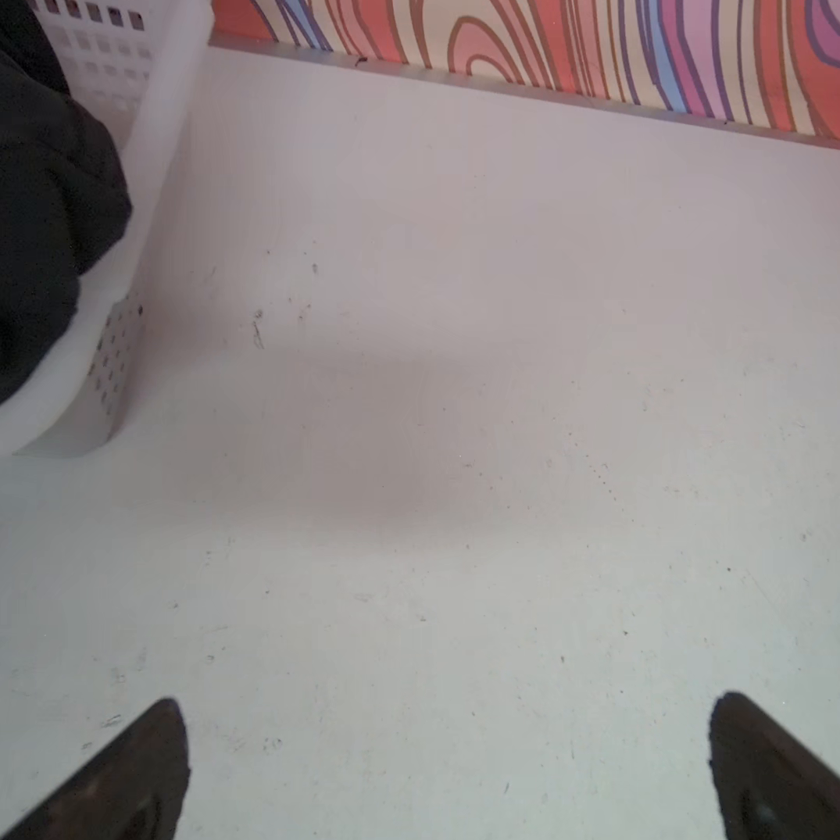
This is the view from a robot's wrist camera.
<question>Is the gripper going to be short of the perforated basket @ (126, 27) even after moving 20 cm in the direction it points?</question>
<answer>Yes</answer>
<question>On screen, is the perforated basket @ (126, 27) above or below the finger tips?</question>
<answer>In the photo, the perforated basket @ (126, 27) is above the finger tips.</answer>
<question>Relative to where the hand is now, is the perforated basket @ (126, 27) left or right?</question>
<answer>Looks like left.</answer>
